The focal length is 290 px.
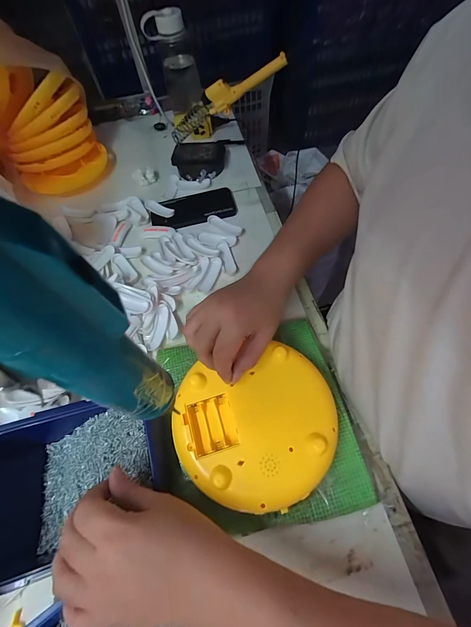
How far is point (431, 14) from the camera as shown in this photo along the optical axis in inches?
47.61

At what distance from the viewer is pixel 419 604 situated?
26.9 cm

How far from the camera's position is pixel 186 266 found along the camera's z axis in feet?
1.55

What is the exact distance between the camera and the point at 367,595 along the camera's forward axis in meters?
0.28

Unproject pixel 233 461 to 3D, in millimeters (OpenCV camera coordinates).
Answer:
(-2, 151, 294)

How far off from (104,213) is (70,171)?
0.16 m

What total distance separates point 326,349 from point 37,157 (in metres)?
0.65

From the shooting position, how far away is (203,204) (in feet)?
1.76

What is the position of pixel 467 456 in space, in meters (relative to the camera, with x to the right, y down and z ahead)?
(0.172, 0.106, 0.216)

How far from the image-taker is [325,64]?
128.8 cm

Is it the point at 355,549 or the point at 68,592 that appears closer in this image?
the point at 68,592

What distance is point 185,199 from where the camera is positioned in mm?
556

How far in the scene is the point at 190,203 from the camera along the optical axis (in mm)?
545

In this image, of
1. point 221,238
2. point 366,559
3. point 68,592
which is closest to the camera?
point 68,592

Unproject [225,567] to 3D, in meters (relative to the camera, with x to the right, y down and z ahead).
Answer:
(-0.007, 0.185, 0.212)

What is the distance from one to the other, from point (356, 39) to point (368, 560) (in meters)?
1.77

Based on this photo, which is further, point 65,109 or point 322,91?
point 322,91

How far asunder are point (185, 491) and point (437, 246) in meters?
0.35

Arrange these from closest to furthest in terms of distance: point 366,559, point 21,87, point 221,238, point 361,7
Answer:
point 366,559
point 221,238
point 21,87
point 361,7

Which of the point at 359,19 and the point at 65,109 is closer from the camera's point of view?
the point at 65,109

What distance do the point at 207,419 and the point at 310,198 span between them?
31.6cm

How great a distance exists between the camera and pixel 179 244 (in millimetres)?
501

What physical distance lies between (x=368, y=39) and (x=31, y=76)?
4.639 feet
